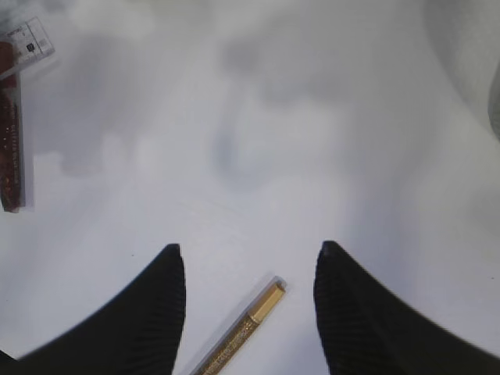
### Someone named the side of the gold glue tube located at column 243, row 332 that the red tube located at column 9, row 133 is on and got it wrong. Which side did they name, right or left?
right

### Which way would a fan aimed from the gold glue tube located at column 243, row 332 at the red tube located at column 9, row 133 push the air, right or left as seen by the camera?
left

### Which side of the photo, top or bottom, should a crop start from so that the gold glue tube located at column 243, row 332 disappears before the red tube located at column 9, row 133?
bottom

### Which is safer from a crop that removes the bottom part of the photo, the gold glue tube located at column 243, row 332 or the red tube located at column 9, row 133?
the red tube

